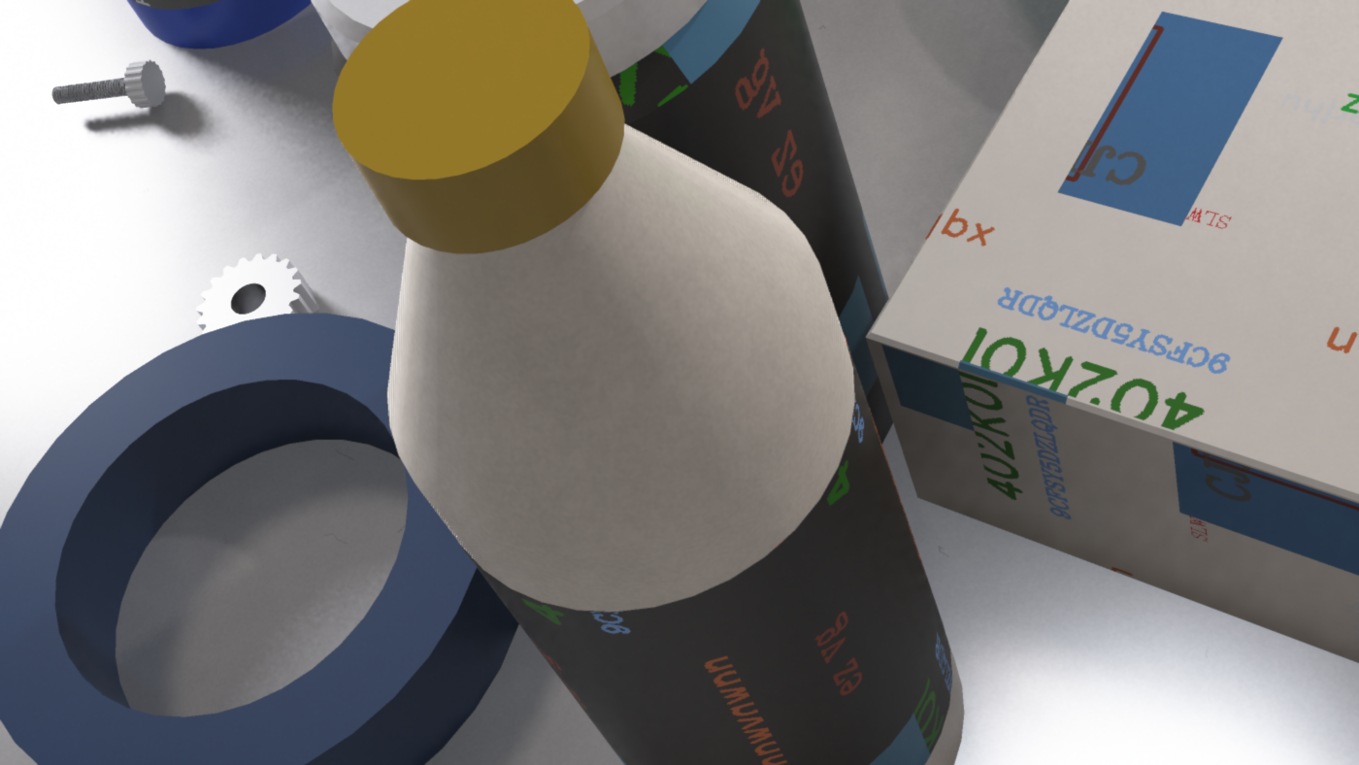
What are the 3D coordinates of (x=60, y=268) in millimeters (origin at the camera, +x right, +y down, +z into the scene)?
(-154, -28, 462)

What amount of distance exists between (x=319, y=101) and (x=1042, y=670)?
242 millimetres

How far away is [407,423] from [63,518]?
0.174 m

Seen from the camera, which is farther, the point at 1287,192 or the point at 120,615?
the point at 120,615

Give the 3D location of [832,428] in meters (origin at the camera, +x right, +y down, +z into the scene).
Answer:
(0.020, 0.006, 0.241)

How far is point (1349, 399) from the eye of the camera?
284 millimetres

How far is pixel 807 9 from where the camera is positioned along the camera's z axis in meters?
0.442

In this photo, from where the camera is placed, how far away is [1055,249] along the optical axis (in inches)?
12.38

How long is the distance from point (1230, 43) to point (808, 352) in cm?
13.8

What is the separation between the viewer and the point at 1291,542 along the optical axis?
29.6cm

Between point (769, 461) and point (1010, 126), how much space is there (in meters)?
0.126

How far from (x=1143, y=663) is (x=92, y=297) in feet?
0.875

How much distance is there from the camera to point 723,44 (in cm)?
26.9

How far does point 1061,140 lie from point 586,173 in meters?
0.147

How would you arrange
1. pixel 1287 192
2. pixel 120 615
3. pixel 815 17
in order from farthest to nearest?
pixel 815 17
pixel 120 615
pixel 1287 192

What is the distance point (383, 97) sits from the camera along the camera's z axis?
0.671 ft

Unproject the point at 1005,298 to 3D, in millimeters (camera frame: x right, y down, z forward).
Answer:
(55, -14, 312)

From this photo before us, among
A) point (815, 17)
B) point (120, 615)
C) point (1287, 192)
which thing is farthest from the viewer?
point (815, 17)

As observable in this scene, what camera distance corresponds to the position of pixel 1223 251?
30.5cm

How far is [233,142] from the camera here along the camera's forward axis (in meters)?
0.471

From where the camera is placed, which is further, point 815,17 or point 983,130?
point 815,17

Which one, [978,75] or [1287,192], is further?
[978,75]

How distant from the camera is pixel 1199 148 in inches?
12.53
